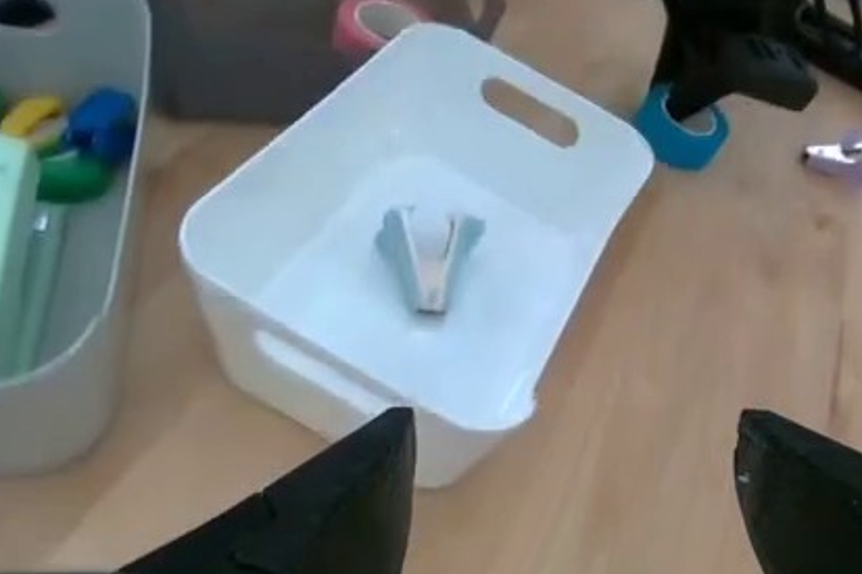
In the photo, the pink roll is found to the left of the gripper.
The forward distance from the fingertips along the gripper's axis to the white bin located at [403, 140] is 29 centimetres.
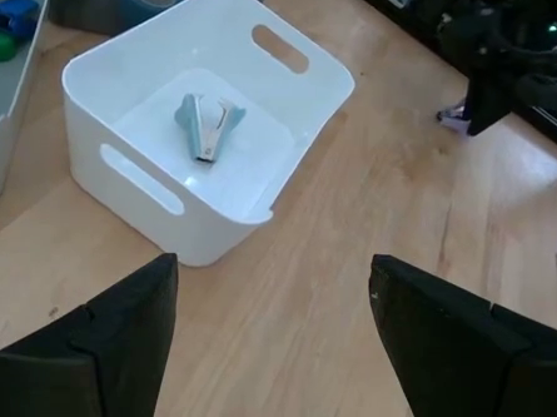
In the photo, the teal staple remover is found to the left of the gripper.
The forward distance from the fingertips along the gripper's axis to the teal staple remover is 22 centimetres.
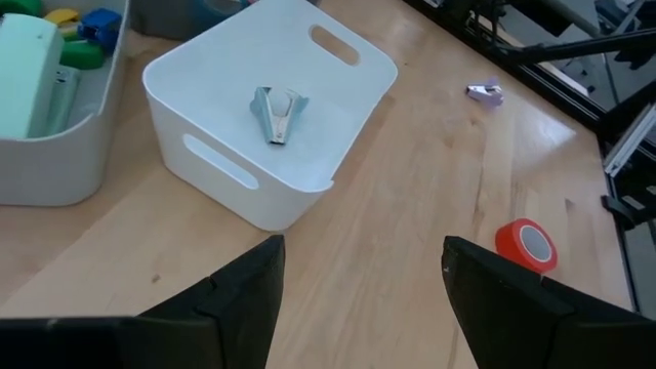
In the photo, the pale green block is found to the left of the gripper.
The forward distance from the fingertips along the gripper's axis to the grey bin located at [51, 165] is 7 centimetres.
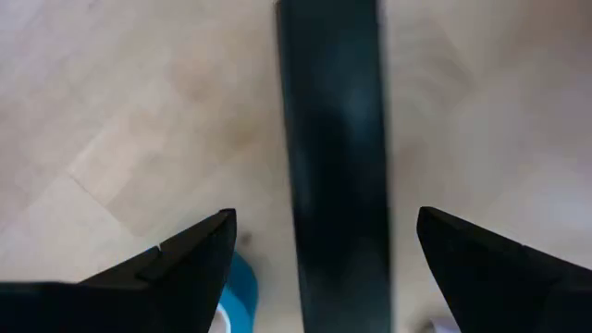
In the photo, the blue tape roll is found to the left of the gripper.
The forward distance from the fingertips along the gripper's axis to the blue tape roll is 1 centimetre.
